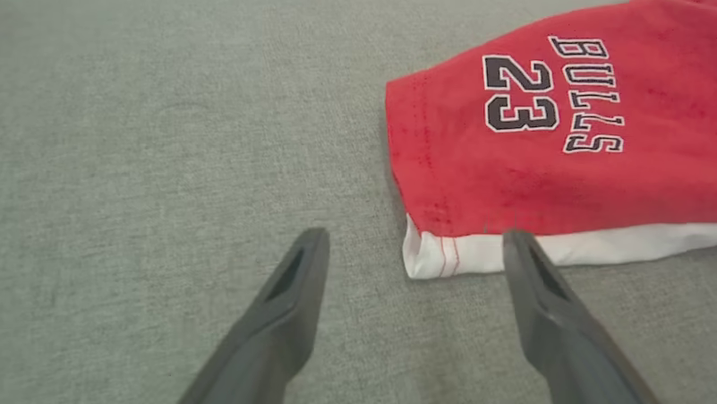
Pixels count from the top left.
Check whether point <326, 373> lies at a greater depth than the white hem at <588, 247>. no
How far does the camera sit from point <133, 280>? Answer in a sentence. I'd estimate 15.0 centimetres.
Estimate the camera's range to point <283, 167>. Answer in a sentence. Its depth is about 18.5 centimetres.
Where along the depth axis is point <380, 199>, counting from the camera? Tell me briefly. 17.7 centimetres, roughly.
Estimate depth: point <320, 336>. Answer in a sentence. Its depth is about 14.1 centimetres.
Judging from the image, how far is the white hem at <588, 247> from point <380, 199>? Answer in a sentence. That's roughly 8.5 centimetres.
distance camera point <8, 50>
Tell me briefly. Maybe 24.3 centimetres.
